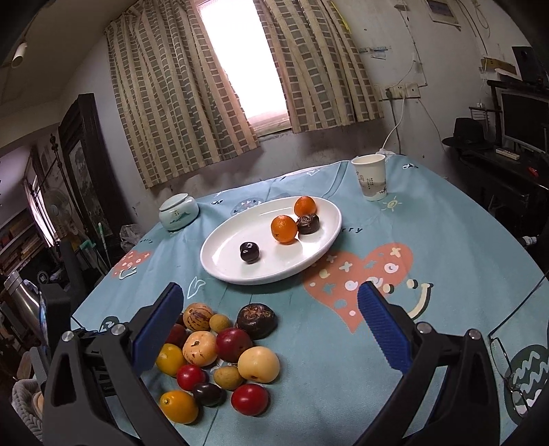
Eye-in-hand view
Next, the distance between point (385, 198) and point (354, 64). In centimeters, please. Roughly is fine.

79 cm

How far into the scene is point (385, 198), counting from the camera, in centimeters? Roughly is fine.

38 cm

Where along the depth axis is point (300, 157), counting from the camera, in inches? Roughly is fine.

45 in

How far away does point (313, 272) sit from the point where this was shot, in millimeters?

286 mm

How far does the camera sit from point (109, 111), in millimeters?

1111 mm

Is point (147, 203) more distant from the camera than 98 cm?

yes

